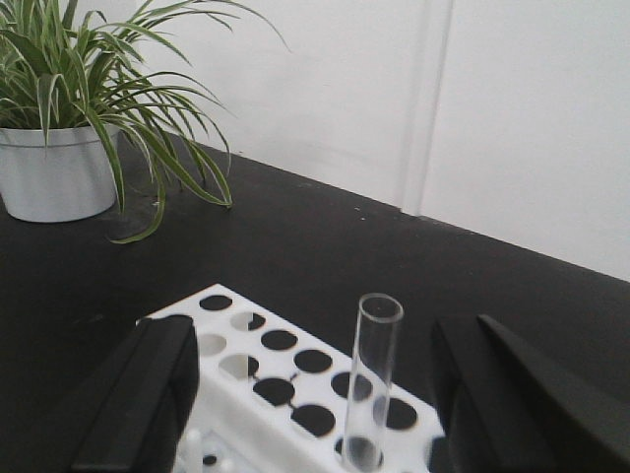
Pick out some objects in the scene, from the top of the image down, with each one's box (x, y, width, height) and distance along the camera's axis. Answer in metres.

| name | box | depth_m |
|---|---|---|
| potted spider plant | [0, 0, 278, 242] | 0.600 |
| white test tube rack | [150, 285, 294, 188] | 0.352 |
| clear glass test tube | [342, 294, 62, 179] | 0.197 |

